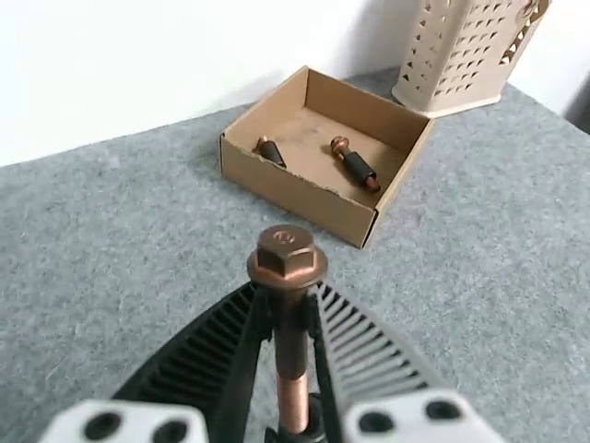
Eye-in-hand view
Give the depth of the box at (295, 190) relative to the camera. 35.3 centimetres
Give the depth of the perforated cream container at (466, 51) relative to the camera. 45.3 centimetres
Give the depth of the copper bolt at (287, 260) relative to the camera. 10.8 centimetres
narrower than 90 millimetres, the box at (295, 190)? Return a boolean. false
